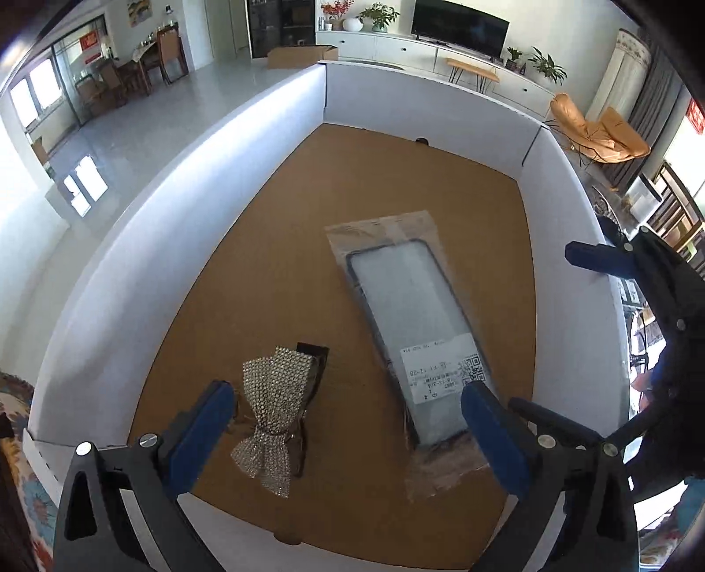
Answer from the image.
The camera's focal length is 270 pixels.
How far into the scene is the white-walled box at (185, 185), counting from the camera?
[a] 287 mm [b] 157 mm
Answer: b
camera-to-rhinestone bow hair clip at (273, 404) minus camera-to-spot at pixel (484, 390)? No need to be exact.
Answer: 29 mm
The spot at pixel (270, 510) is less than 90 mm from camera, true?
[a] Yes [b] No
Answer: b
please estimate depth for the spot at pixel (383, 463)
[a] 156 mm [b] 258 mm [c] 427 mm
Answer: a
